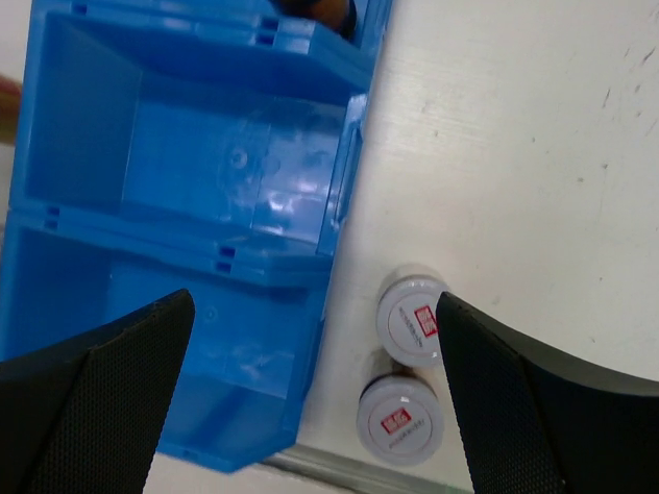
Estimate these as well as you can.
What is the direct line distance between the spot at pixel (x=303, y=245) and the spot at pixel (x=82, y=44)? I need it in millimetres. 232mm.
If I'm looking through this camera, how far away is the spot at pixel (x=609, y=78)? I need it in millimetres. 333mm.
What's the range from the camera to the spot at pixel (x=422, y=236)? I need it in millimetres. 364mm.
Out of the spot at pixel (x=159, y=310) and the spot at pixel (x=303, y=245), which is closer in? The spot at pixel (x=159, y=310).
The spot at pixel (x=461, y=277) vs the spot at pixel (x=71, y=445), which is nearer the lens? The spot at pixel (x=71, y=445).
